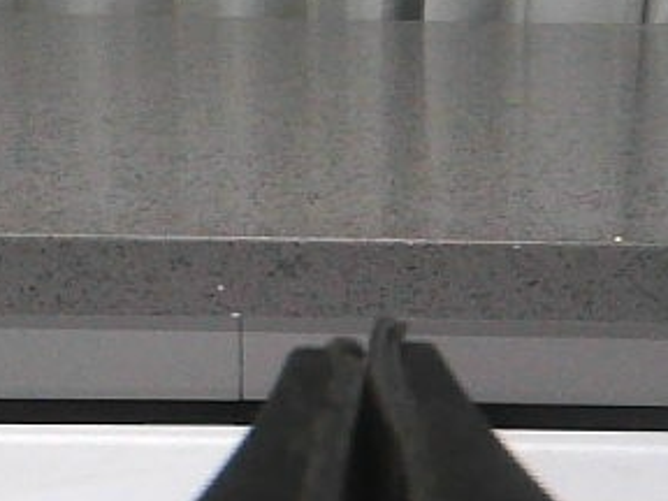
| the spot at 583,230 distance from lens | 53 centimetres |
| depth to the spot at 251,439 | 10 centimetres |
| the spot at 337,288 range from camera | 53 centimetres |
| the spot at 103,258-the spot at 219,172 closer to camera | the spot at 103,258 |
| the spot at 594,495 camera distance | 50 centimetres |
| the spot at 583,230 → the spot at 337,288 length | 12 centimetres |
